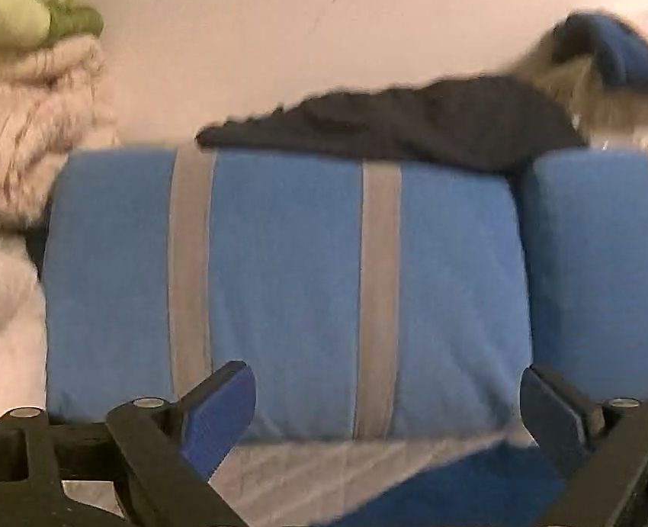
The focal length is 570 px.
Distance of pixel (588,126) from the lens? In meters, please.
0.668 metres
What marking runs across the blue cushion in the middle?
It has two vertical grey-beige stripes.
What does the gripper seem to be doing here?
It seems to be approaching the cushions and fabrics, perhaps to pick up or tidy something, though the exact task isn't clear.
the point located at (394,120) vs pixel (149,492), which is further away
the point located at (394,120)
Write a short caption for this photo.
A robot gripper faces a blue cushion on a pale quilted cover, with rumpled fabrics around it.
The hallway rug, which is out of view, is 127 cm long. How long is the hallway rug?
The hallway rug is 127 cm long.
